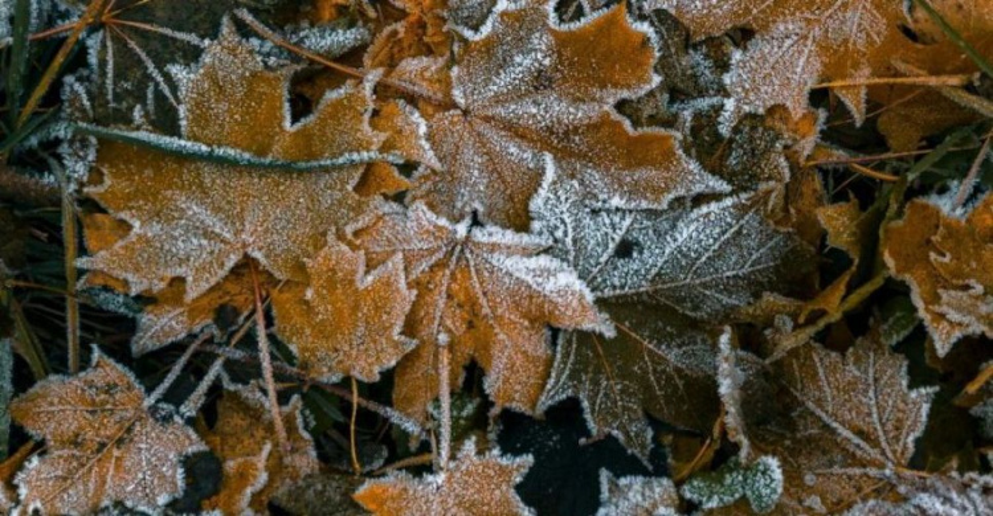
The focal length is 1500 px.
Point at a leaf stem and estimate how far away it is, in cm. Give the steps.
Pixel: (268, 365)
Edges: (250, 262), (283, 453)
Apparent size = √((283 − 250)² + (453 − 262)²) = 194 px
Actual size ≈ 6.3 cm
Depth = focal length × actual size ÷ apparent size = 1500 × 6.3 ÷ 194 = 48.7 cm
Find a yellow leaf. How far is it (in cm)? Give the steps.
Pixel: (101, 443)
Edges: (13, 420), (203, 449)
Apparent size = √((203 − 13)² + (449 − 420)²) = 192 px
Actual size ≈ 6.1 cm
Depth = focal length × actual size ÷ apparent size = 1500 × 6.1 ÷ 192 = 47.7 cm
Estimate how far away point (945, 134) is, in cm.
49.1
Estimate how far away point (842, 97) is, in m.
0.480
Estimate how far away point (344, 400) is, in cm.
50.4
